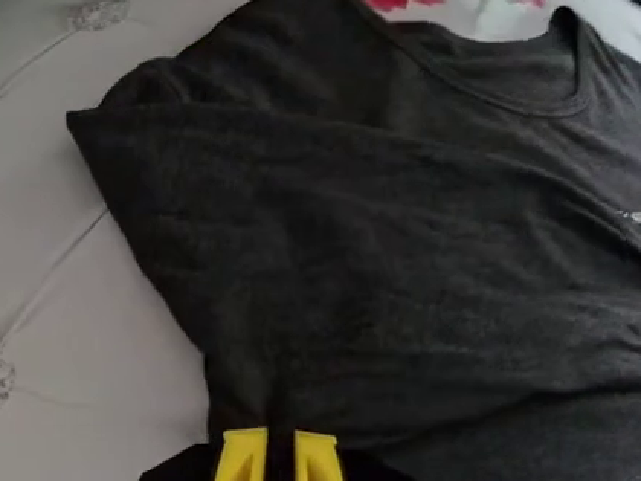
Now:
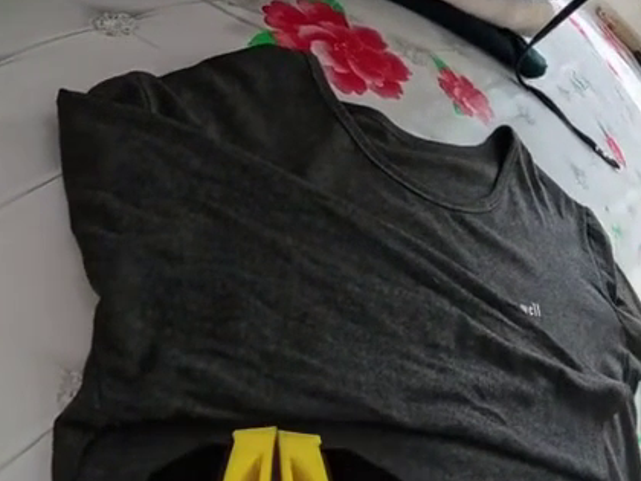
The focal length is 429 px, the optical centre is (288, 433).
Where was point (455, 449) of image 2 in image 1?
[617, 402]
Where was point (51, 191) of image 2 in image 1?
[102, 234]
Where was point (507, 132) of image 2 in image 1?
[567, 12]
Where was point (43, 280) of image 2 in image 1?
[131, 341]
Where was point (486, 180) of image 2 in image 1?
[567, 73]
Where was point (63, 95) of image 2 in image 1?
[73, 118]
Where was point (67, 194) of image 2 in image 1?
[123, 232]
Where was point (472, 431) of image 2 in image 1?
[631, 379]
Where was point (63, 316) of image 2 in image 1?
[166, 380]
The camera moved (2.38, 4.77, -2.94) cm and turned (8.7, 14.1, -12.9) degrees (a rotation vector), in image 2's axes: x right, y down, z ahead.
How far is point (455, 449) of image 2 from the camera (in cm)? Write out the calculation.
Match in image 1: (617, 402)
Lens distortion: too large to triangulate
Estimated depth ≈ 30.0 cm
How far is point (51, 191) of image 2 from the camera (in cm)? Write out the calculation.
Match in image 1: (102, 234)
Lens distortion: too large to triangulate
Estimated depth ≈ 20.8 cm
